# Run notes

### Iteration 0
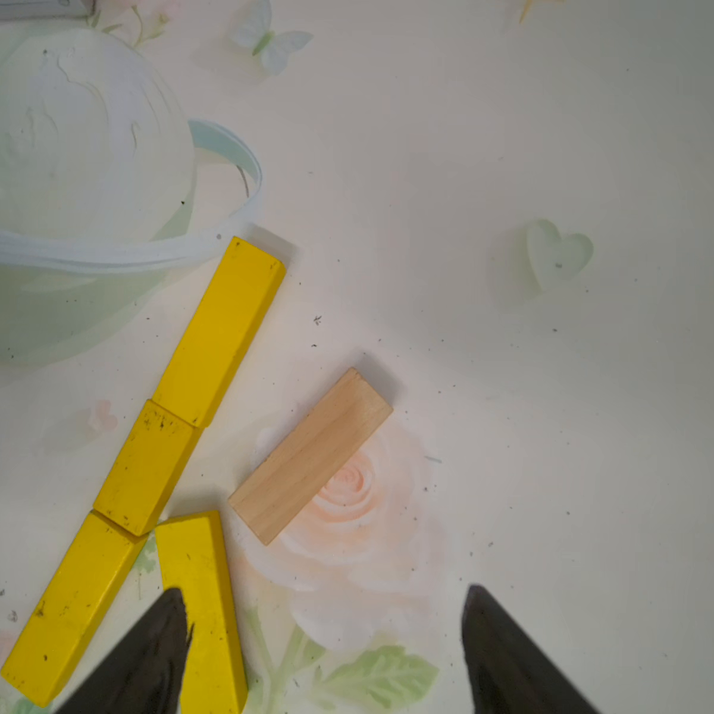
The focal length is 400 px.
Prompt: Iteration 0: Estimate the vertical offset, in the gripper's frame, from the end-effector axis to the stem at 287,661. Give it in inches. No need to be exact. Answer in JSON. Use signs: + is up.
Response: {"up_in": -5}


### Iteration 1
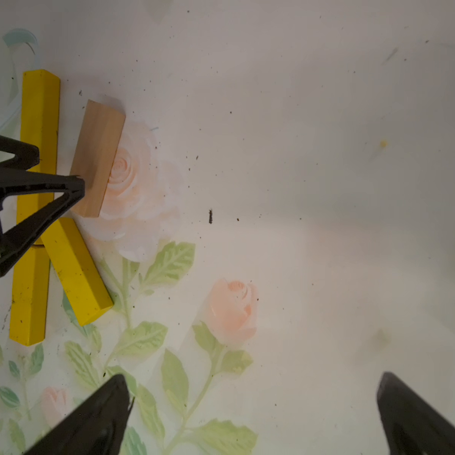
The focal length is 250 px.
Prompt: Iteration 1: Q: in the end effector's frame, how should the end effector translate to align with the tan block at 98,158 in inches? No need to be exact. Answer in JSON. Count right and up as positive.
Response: {"right_in": -5, "up_in": 2}


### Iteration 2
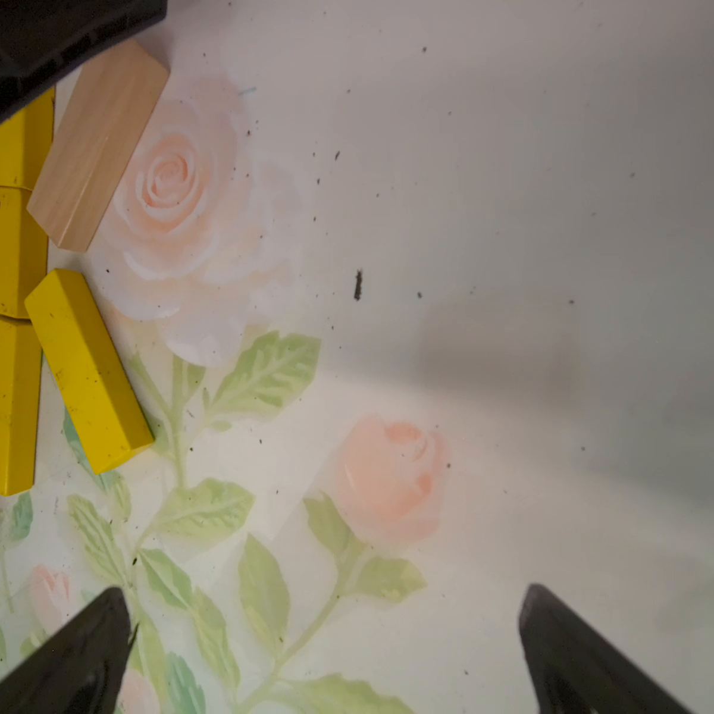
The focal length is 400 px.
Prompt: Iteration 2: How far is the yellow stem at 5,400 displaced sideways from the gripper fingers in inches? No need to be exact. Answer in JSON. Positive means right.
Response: {"right_in": -7}

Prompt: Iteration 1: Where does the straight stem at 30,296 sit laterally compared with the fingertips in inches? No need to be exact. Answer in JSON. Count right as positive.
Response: {"right_in": -9}

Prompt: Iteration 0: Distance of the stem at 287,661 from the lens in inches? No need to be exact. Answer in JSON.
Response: {"estimate_in": 8}

